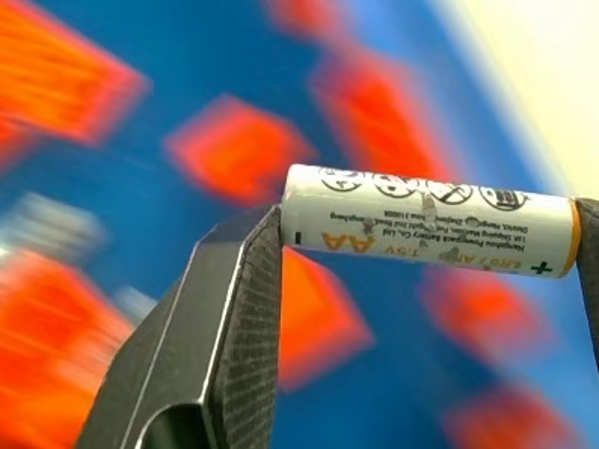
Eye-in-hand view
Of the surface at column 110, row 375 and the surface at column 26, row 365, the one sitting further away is the surface at column 26, row 365.
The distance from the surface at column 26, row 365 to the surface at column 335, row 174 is 113 mm.
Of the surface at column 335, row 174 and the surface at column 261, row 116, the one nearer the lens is the surface at column 335, row 174.
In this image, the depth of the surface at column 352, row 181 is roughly 100 mm.
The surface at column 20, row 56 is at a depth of 199 mm.
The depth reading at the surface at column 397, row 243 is 98 mm.
